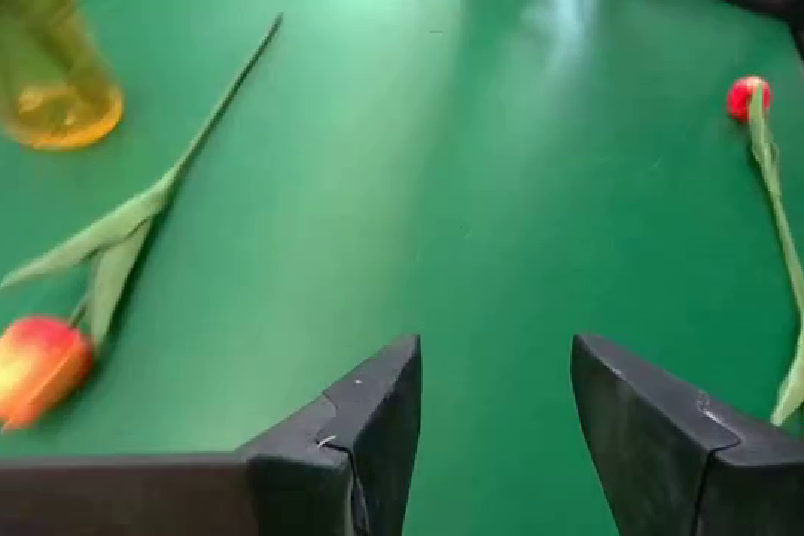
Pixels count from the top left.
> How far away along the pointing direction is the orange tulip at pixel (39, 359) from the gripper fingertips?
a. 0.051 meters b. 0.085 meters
b. 0.085 meters
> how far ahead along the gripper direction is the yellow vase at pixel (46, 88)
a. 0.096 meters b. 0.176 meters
b. 0.176 meters
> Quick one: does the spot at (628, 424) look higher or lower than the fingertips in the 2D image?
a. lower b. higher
a. lower
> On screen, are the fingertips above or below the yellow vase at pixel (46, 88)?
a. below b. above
a. below
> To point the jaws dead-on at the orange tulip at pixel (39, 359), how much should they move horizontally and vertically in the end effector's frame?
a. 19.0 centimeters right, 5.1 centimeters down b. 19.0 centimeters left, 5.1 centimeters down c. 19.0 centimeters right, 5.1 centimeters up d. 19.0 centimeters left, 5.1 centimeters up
b. 19.0 centimeters left, 5.1 centimeters down
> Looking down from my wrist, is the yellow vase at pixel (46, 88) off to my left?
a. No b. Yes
b. Yes
